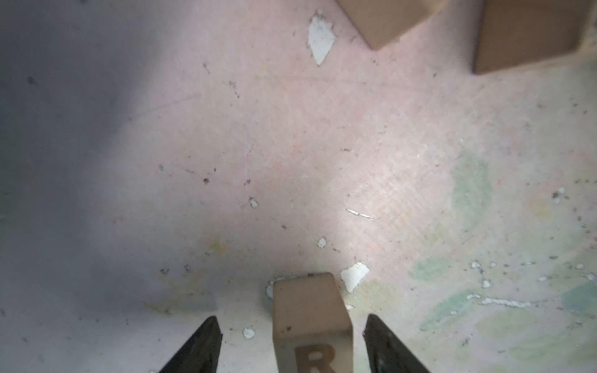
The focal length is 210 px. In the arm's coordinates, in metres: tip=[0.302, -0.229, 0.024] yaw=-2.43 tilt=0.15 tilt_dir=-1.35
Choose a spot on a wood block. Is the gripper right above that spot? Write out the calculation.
Wood block: at (312, 320)
Where the gripper would land: (292, 318)
Offset right in the picture ≈ 0.006 m
Offset up in the picture ≈ 0.013 m
Picture right, in the arm's axes = (cos(yaw), sin(yaw)) = (cos(-2.43), sin(-2.43)) = (-0.757, -0.653)
Picture up, in the arm's axes = (-sin(yaw), cos(yaw)) = (0.653, -0.757)
Move = offset right · picture right + offset up · picture up = 0.006 · (-0.757, -0.653) + 0.013 · (0.653, -0.757) = (0.004, -0.014) m
Goal = tip + move = (0.302, -0.229) + (0.004, -0.014) = (0.306, -0.243) m
Distance to move = √(0.004² + (-0.014)²) = 0.015 m
Lined up (within 0.02 m)? 0.015 < 0.02, so yes
